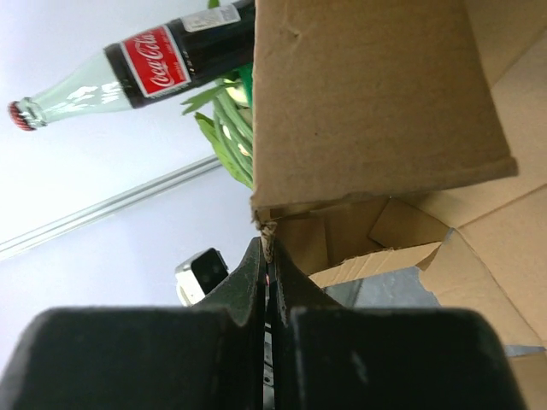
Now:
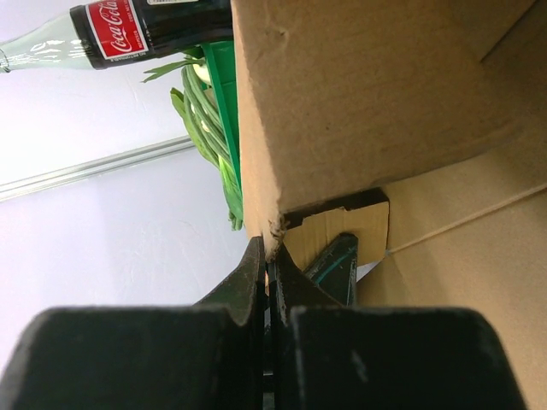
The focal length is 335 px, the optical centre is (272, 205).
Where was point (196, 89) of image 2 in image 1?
[231, 111]
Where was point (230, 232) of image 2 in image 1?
hidden
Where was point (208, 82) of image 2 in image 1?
[245, 103]
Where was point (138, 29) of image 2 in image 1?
[180, 60]
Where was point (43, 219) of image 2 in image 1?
[74, 262]
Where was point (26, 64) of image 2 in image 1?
[63, 114]
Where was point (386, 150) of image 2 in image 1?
moved
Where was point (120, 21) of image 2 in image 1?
[159, 55]
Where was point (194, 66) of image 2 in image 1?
[228, 88]
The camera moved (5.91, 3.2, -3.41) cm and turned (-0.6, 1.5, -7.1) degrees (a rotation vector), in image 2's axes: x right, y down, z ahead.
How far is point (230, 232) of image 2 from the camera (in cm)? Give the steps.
Match in image 1: hidden, so can't triangulate
Depth ≈ 86.1 cm
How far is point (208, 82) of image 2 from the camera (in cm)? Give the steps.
Match in image 1: (245, 103)
Lens distortion: small
Corrected for the turn = (245, 103) rotated by (0.6, -1.5, 7.1) degrees = (249, 96)
Disparity in x = 249 − 208 = 41 px
Pixels from centre = 249 − 272 = -23 px
Depth = (focal length × move right − pixels from centre × move ahead) ÷ disparity = (335 × 5.91 − (-23) × (-3.41)) ÷ 41 = (1979.85 − 78.43) ÷ 41 = 1901.42 ÷ 41 = 46.4 cm
